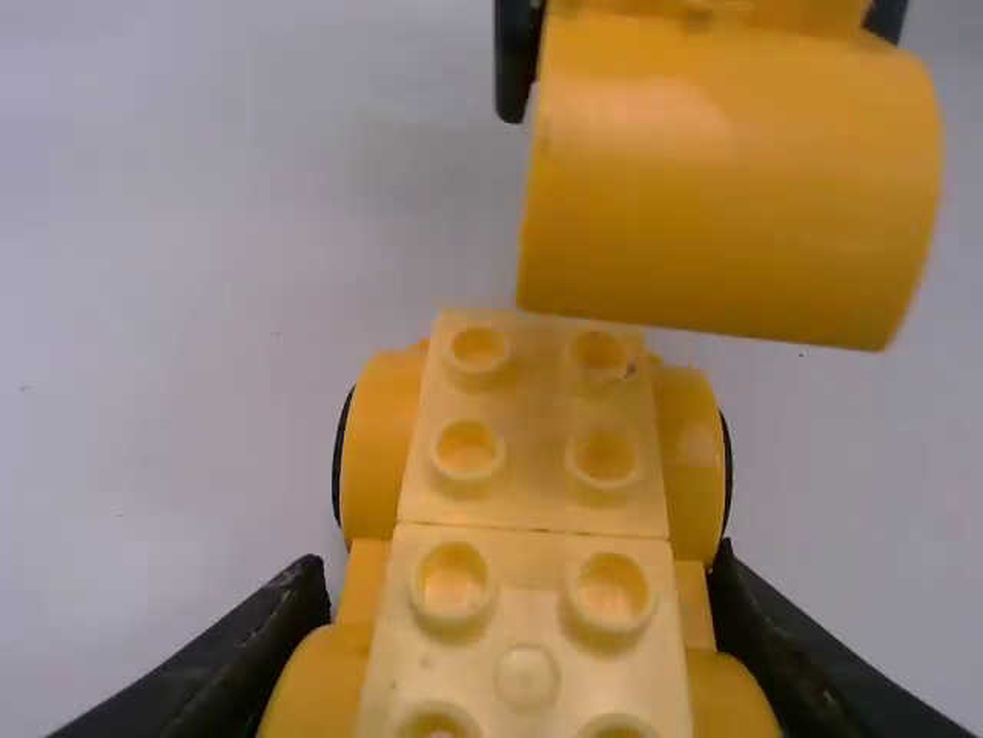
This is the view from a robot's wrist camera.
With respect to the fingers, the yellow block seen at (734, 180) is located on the right.
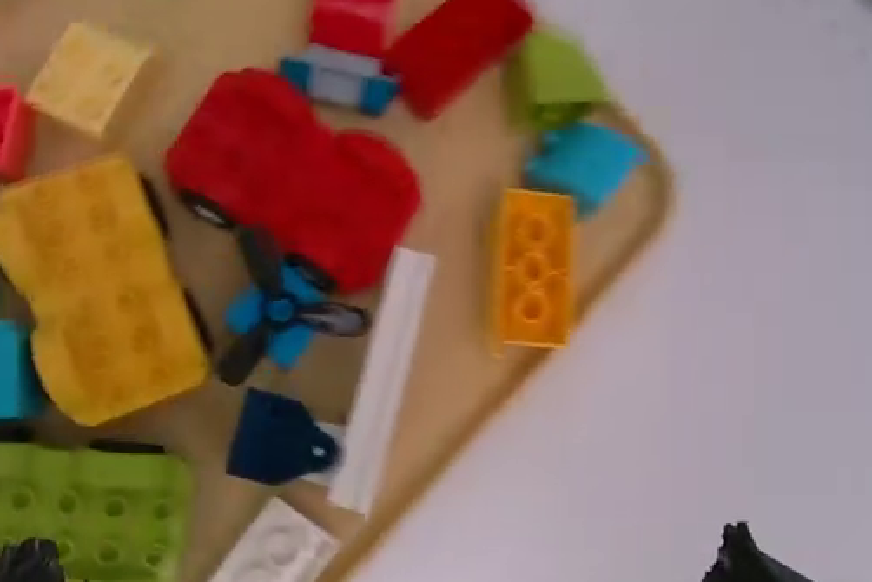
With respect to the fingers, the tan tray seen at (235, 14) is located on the left.
